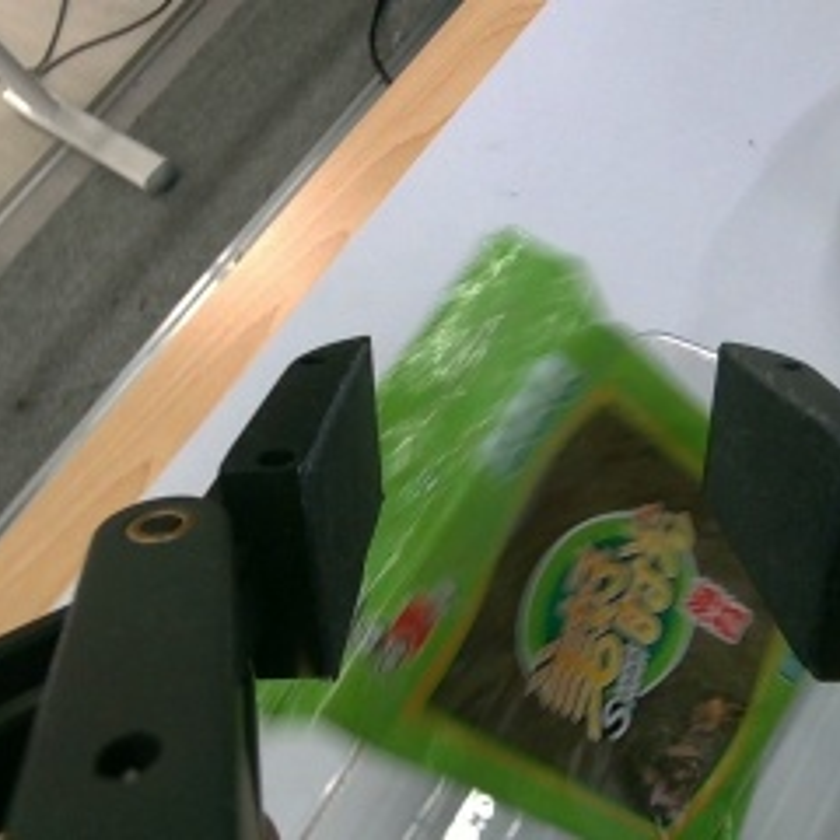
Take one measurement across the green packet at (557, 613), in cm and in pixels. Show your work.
True size ≈ 10.9 cm
Endpoints: (488, 791), (654, 368)
Apparent size = √((654 - 488)² + (791 - 368)²) = 454 px
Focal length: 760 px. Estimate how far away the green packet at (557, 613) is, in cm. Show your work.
Depth = focal length × true size / apparent size = 760 × 10.9 / 454 = 18.2 cm
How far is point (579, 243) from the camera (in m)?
0.311
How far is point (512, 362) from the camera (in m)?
0.174
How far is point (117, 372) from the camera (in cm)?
120.2
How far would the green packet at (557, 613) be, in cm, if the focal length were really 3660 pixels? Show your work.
Depth = focal length × true size / apparent size = 3660 × 10.9 / 454 = 87.9 cm
